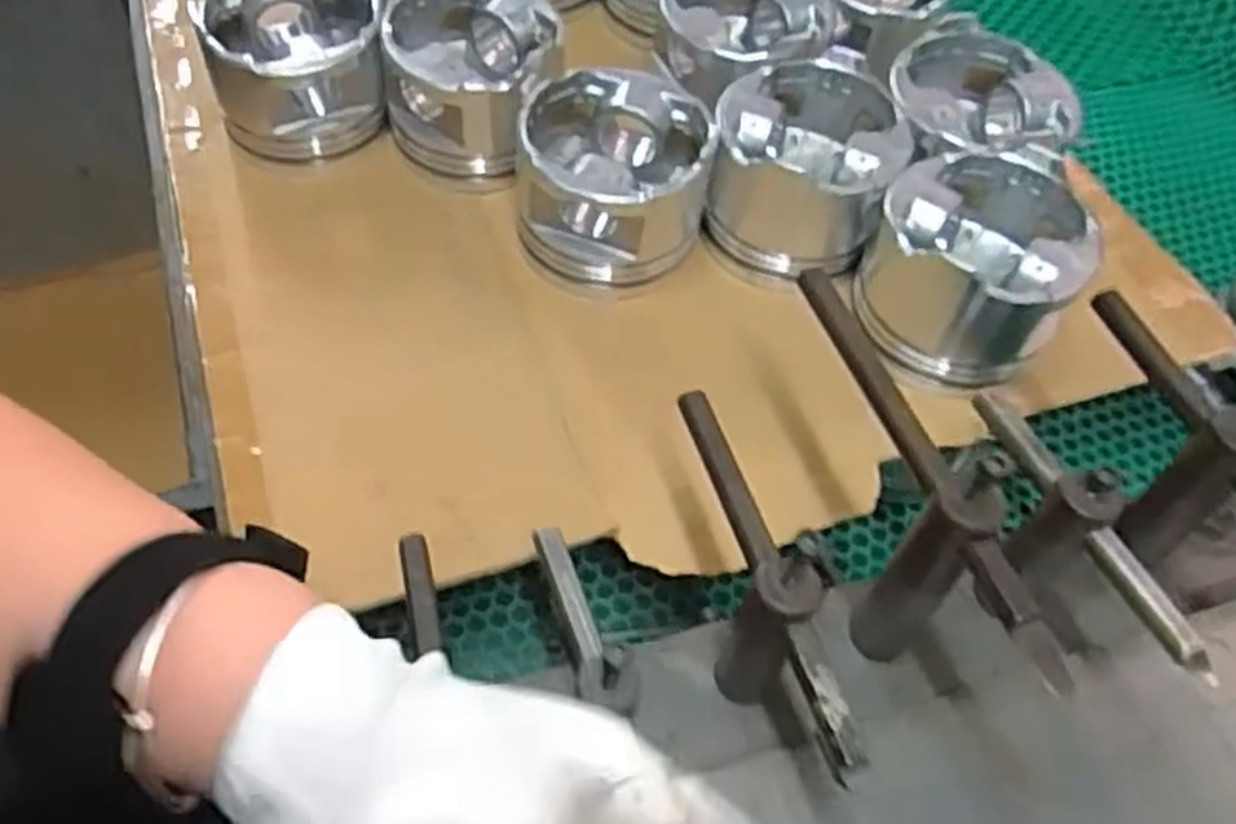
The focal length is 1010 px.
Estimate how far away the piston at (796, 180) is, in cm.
55.6
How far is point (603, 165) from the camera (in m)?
0.513
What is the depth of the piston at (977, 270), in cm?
51.6
